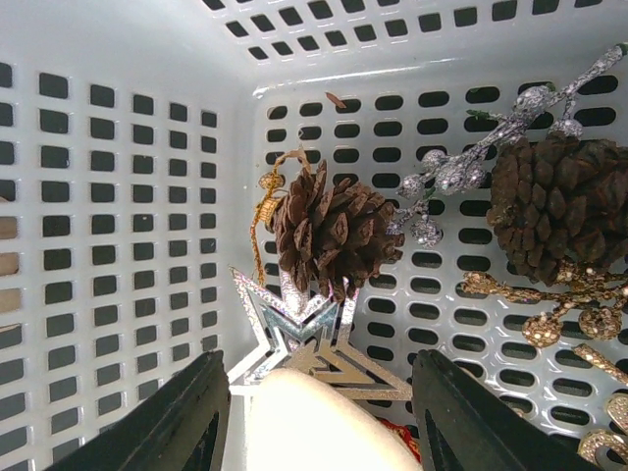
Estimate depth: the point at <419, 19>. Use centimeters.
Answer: 11.5
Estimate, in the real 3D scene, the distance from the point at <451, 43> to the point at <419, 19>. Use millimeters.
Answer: 15
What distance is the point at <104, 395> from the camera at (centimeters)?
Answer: 13.1
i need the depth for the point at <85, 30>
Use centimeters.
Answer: 11.3
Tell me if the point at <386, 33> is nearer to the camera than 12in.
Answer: yes
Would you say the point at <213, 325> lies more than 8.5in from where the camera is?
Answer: no
